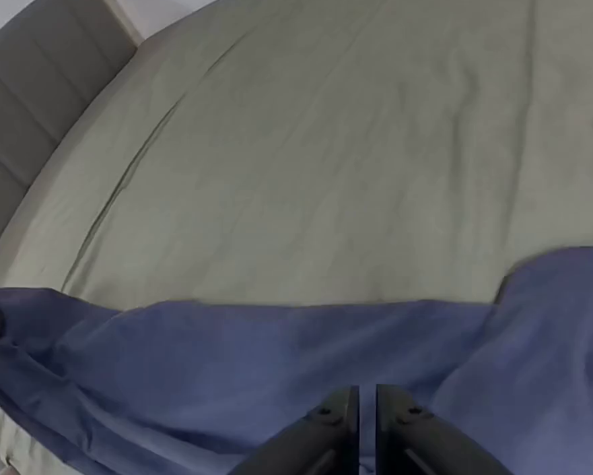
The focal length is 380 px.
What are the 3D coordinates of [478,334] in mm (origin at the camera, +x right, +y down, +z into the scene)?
(92, 50, 176)

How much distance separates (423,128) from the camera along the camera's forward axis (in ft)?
0.951

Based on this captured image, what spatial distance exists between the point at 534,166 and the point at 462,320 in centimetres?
12.4

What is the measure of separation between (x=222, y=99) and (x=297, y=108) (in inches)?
6.00

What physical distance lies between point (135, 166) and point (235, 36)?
0.327m

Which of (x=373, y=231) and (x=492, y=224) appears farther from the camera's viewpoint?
(x=373, y=231)

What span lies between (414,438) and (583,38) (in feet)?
1.297

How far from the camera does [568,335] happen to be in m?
0.145

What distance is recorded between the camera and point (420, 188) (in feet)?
0.844

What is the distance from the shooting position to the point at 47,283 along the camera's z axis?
464mm

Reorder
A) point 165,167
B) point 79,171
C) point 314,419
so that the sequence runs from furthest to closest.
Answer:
point 79,171 → point 165,167 → point 314,419

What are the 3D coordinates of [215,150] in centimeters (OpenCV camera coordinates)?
(-9.3, -9.6, 42.0)

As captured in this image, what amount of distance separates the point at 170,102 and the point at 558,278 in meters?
0.597

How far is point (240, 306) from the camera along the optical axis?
0.889 feet

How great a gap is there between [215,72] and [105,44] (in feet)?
2.409

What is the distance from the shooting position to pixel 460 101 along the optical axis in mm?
289

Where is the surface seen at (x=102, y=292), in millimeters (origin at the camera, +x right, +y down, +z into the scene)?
(-208, 57, 376)

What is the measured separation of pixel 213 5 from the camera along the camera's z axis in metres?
0.958

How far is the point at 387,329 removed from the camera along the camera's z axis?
203mm

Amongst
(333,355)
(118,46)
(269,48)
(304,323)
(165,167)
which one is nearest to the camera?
(333,355)

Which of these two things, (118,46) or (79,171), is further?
(118,46)

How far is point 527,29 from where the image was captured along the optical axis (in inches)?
12.12

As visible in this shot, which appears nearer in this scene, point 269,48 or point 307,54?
point 307,54
